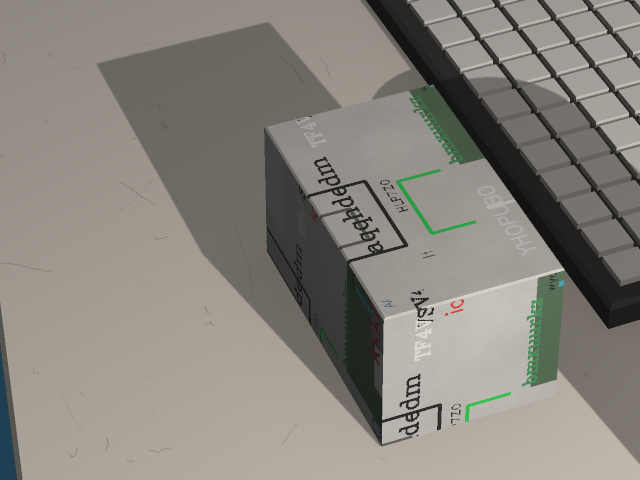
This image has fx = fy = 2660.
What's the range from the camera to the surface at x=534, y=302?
The distance between the lens and the surface at x=534, y=302 is 1008 mm.

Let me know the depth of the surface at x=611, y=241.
The camera is separated from the surface at x=611, y=241 by 1091 mm.

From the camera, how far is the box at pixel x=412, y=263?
Along the camera's viewing axis, the box at pixel x=412, y=263 is 1005 mm out.

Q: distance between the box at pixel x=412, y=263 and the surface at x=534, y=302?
Taking depth into account, the box at pixel x=412, y=263 and the surface at x=534, y=302 are 49 mm apart.

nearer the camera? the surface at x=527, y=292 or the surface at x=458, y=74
Between the surface at x=527, y=292 and the surface at x=458, y=74, the one closer to the camera is the surface at x=527, y=292.

